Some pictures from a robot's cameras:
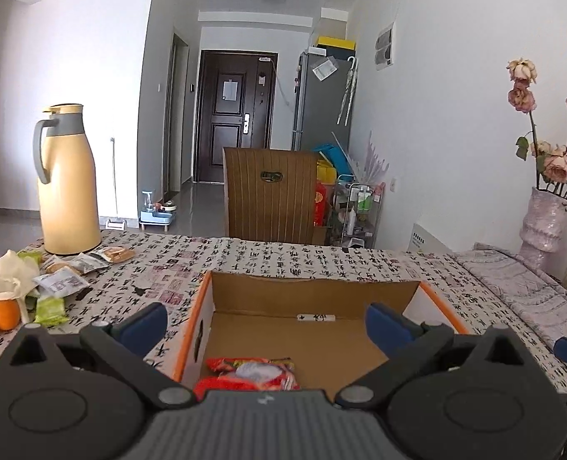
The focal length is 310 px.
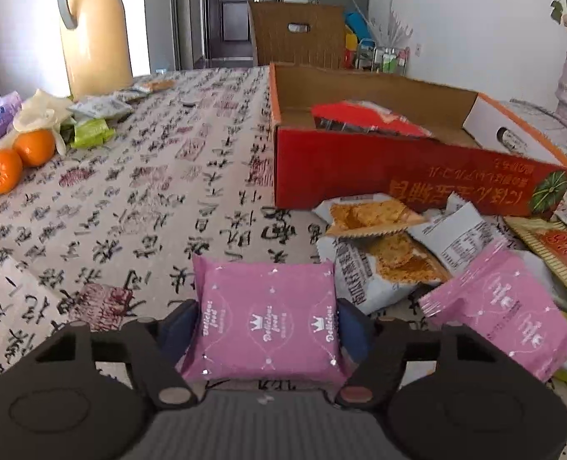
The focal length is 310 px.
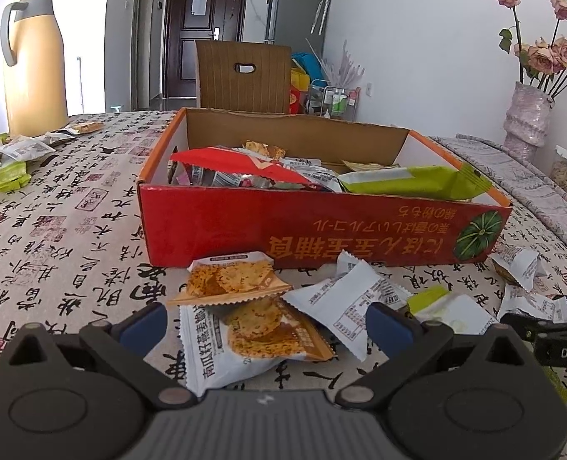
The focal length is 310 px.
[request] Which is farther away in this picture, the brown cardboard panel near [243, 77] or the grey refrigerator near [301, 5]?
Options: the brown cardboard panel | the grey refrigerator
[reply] the grey refrigerator
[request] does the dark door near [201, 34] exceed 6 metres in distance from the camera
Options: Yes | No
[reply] No
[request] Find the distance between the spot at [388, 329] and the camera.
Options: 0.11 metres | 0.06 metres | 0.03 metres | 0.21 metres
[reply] 0.11 metres
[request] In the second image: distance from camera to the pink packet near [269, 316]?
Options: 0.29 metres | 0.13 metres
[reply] 0.13 metres
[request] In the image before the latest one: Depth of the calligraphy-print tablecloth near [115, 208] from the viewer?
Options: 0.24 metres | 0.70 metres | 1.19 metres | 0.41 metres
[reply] 0.24 metres
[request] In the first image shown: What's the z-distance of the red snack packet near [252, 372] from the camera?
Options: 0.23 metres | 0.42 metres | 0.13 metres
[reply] 0.23 metres
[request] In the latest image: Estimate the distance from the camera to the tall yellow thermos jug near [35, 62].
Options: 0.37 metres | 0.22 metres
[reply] 0.37 metres
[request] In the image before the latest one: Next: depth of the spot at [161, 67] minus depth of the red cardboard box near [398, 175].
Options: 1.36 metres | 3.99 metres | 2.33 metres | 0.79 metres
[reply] 2.33 metres
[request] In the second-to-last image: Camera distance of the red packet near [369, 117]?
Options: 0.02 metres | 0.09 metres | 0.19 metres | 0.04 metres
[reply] 0.19 metres
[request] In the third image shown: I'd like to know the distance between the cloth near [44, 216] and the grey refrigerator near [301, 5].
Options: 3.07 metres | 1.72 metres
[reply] 3.07 metres
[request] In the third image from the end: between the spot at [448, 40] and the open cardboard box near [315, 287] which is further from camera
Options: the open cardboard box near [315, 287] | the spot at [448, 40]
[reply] the spot at [448, 40]
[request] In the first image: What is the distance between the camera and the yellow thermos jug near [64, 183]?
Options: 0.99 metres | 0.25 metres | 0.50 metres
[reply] 0.50 metres
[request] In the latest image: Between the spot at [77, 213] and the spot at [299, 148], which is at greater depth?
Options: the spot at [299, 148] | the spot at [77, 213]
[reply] the spot at [299, 148]
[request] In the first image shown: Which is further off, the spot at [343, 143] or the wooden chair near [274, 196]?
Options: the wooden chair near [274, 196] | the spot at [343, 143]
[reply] the spot at [343, 143]
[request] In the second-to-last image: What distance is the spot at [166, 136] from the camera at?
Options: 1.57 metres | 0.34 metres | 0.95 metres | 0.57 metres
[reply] 0.34 metres
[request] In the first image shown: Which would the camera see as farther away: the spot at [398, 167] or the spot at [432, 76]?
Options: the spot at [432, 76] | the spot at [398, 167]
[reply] the spot at [398, 167]
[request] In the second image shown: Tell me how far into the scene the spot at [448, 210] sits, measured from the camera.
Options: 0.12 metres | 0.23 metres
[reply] 0.23 metres
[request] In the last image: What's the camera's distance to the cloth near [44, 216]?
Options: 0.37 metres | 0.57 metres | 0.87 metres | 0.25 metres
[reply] 0.25 metres
